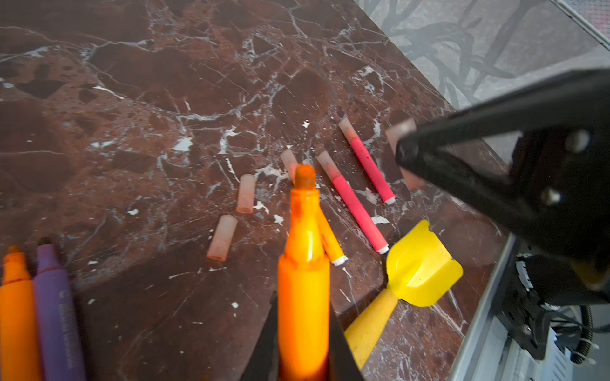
* **Distance (the orange pen seen at column 303, row 280, the yellow shovel seen at column 419, row 270):** 10 inches.
* **the spot at pixel column 199, row 216 to the spot at pixel column 548, row 196 dist:** 9 inches.
* **the orange pen seen at column 303, row 280 camera depth:** 2 inches.
* **distance camera to the yellow shovel seen at column 419, row 270:** 10 inches.
* **the spot at pixel column 62, row 301 z distance from camera:** 5 inches.
